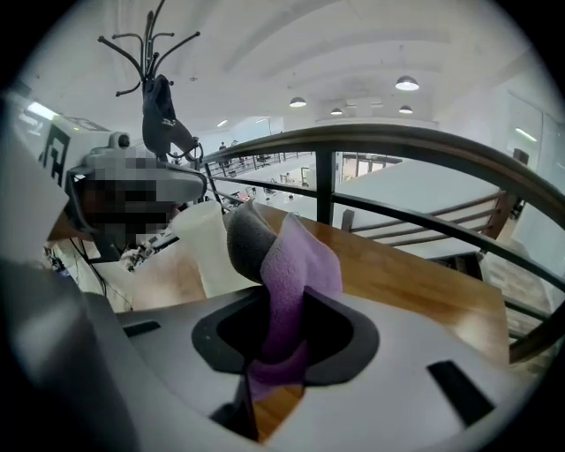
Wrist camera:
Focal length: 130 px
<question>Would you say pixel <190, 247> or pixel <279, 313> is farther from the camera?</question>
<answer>pixel <190, 247></answer>
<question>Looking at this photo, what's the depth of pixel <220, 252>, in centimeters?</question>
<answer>13.6</answer>
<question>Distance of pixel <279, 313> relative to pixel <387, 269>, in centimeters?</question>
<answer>29.0</answer>
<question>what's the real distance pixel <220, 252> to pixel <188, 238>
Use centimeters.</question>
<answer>3.7</answer>
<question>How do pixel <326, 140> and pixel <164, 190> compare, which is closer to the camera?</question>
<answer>pixel <164, 190></answer>
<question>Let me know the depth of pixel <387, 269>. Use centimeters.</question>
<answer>24.9</answer>
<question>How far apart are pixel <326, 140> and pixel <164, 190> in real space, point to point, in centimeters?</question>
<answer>40.4</answer>
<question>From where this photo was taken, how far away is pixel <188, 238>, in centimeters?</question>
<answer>11.3</answer>
